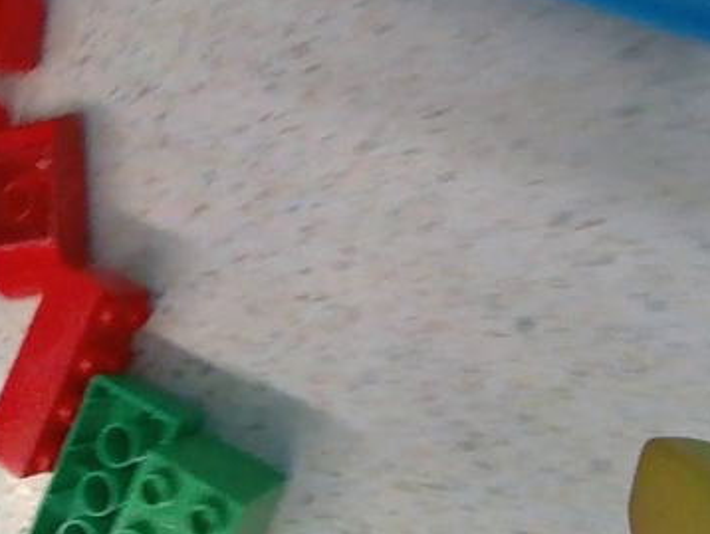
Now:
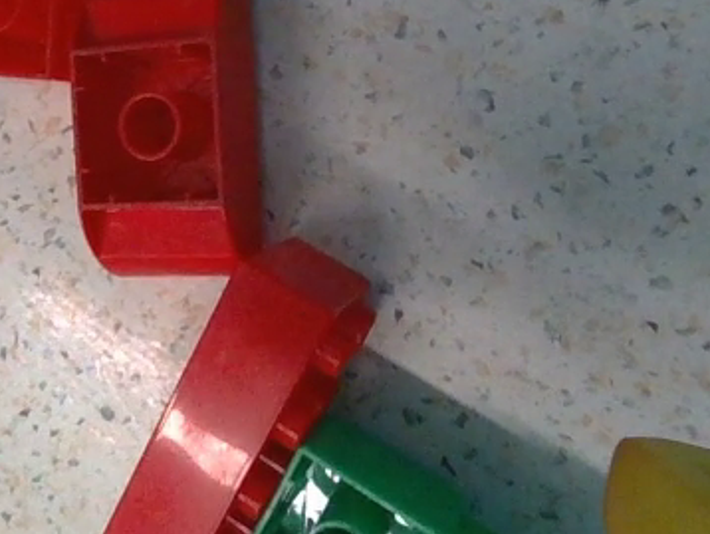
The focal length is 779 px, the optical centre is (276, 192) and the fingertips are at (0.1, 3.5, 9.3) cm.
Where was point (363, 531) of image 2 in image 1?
[131, 427]
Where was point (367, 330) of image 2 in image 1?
[147, 319]
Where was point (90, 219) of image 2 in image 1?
out of view
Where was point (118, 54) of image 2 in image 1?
[1, 162]
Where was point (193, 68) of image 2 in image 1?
[41, 168]
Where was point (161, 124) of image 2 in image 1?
[23, 200]
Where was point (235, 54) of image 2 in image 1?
[66, 160]
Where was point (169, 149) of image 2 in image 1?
[27, 214]
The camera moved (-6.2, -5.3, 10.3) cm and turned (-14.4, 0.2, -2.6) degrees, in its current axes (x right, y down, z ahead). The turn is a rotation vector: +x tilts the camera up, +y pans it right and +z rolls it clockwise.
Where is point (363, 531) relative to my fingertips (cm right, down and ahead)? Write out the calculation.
In image 1: (131, 427)
Lens distortion: small
With the camera's turn undone = (131, 427) rotated by (14.4, -0.2, 2.6) degrees = (128, 218)
Shift in y = 218 - 531 = -313 px
Pixels from centre = 218 - 192 = 26 px
Depth = (focal length * move down - pixels from centre * move ahead) / shift = (779 * (-5.3) - 26 * 10.3) / (-313) = (-4128.7 - 267.8) / (-313) = -4396.5 / (-313) = 14.0 cm
Right of the camera = (x - centre x) * depth / focal length = (363 - 276) * 14.0 / 779 = 1.6 cm
Down from the camera = (y - centre y) * depth / focal length = (531 - 192) * 14.0 / 779 = 6.1 cm
Offset = (right, down, depth) - fingertips = (1.6, 6.1, 14.0) - (0.1, 3.5, 9.3) = (1.5, 2.6, 4.7) cm
Is that point where the fingertips would close? no
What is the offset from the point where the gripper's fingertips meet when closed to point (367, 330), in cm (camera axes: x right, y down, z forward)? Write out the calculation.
In image 1: (147, 319)
Lens distortion: small
With the camera's turn undone = (147, 319) rotated by (14.4, -0.2, 2.6) degrees = (144, 116)
Shift in x = 144 - 367 = -223 px
Pixels from centre = 144 - 276 = -132 px
Depth = (focal length * move right - pixels from centre * move ahead) / shift = (779 * (-6.2) - (-132) * 10.3) / (-223) = (-4829.8 - (-1359.6)) / (-223) = -3470.2 / (-223) = 15.6 cm
Right of the camera = (x - centre x) * depth / focal length = (367 - 276) * 15.6 / 779 = 1.8 cm
Down from the camera = (y - centre y) * depth / focal length = (330 - 192) * 15.6 / 779 = 2.8 cm
Offset = (right, down, depth) - fingertips = (1.8, 2.8, 15.6) - (0.1, 3.5, 9.3) = (1.7, -0.7, 6.3) cm
Is that point where the fingertips would close? no
